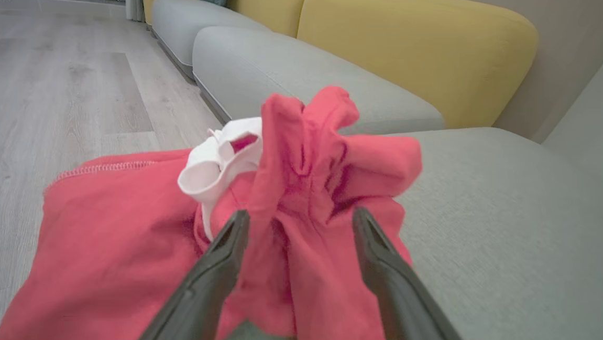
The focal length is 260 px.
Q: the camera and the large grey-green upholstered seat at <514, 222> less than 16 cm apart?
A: No
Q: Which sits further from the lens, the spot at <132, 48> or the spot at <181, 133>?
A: The spot at <132, 48>
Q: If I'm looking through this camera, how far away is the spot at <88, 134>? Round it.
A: ~95 cm
